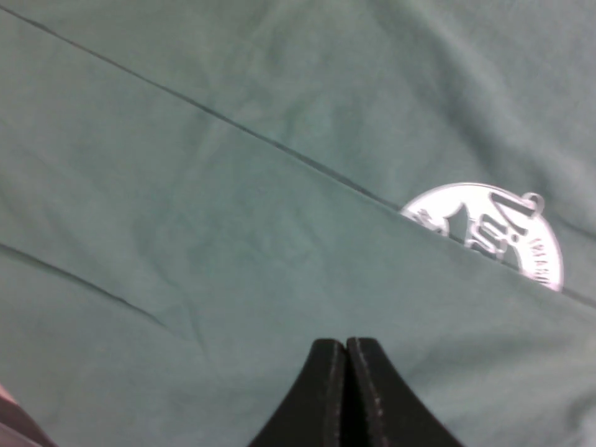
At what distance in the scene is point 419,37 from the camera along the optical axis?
0.874ft

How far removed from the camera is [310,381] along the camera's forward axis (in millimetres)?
94

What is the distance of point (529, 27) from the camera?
0.858 feet

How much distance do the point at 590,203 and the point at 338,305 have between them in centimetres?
12.5

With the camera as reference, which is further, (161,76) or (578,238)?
(161,76)

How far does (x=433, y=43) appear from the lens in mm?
266

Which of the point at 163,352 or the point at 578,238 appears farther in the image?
the point at 163,352

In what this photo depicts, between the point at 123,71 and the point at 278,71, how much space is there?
7.6 centimetres

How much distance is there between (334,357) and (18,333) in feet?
0.765

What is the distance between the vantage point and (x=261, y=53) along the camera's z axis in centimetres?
27.3

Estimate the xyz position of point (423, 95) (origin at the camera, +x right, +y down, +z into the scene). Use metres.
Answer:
(0.059, -0.060, 0.264)

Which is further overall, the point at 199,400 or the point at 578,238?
the point at 199,400

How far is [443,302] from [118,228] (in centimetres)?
15.9

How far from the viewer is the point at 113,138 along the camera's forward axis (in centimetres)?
28.0

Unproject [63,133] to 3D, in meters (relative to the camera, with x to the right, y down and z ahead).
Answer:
(-0.115, -0.044, 0.285)

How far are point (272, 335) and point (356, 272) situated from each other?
0.165ft

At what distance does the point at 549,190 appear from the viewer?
0.255 m

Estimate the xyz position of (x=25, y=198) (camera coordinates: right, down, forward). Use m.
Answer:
(-0.134, -0.012, 0.287)

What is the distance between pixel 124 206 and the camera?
27.8cm

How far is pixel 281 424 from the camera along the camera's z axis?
0.082 m

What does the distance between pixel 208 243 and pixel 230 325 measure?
0.040 metres
